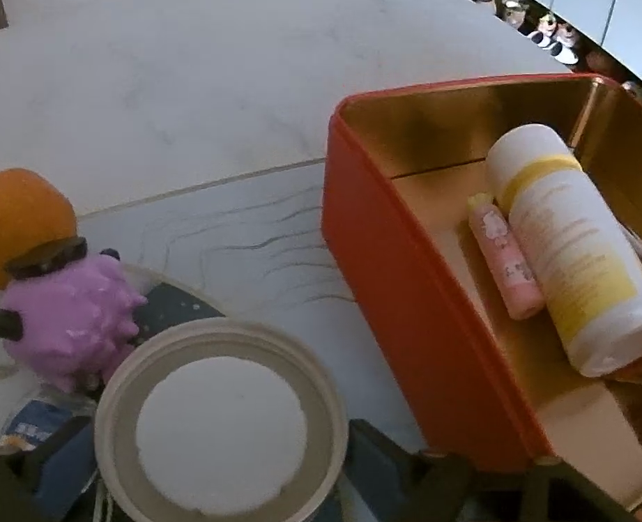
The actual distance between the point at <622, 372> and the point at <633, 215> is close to 116 mm.
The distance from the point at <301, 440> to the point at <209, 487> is 26 mm.
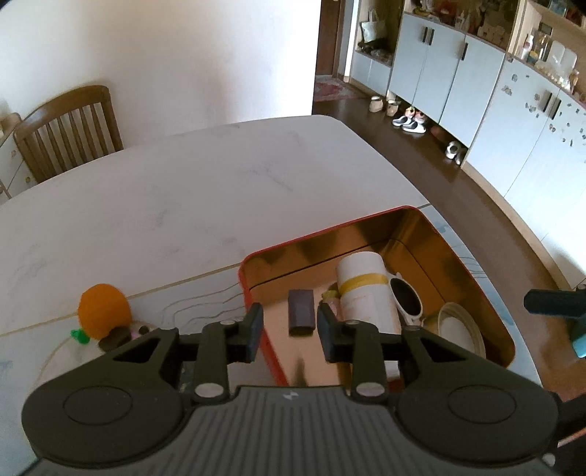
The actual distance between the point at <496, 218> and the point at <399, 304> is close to 1764 mm.
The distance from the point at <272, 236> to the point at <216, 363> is 231 mm.
